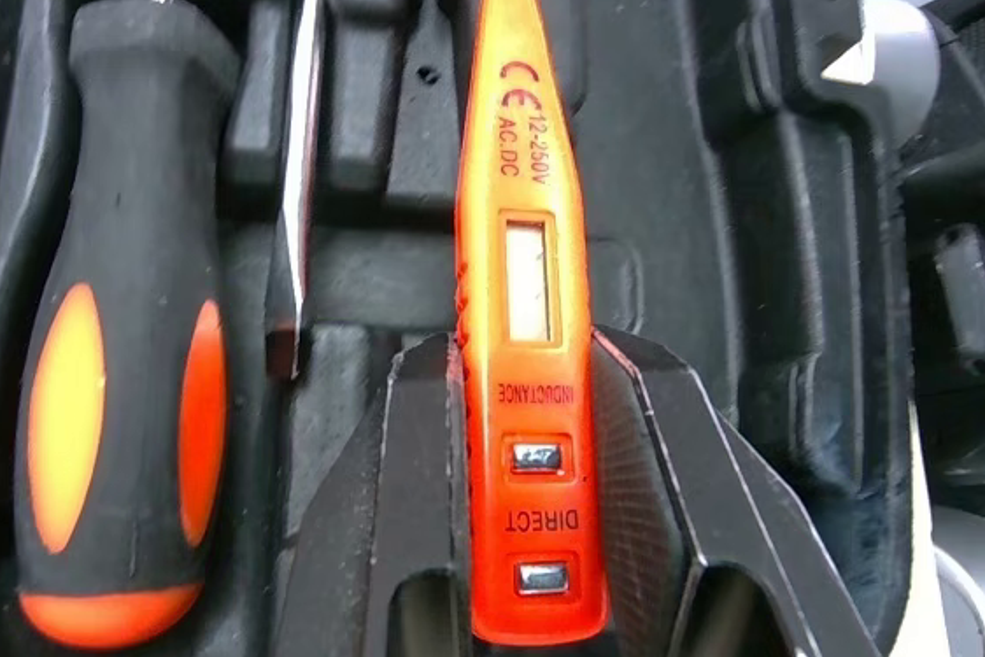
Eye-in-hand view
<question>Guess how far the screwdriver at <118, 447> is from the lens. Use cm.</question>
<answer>Estimated at 8.3 centimeters.</answer>
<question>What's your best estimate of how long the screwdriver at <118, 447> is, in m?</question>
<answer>Around 0.089 meters long.</answer>
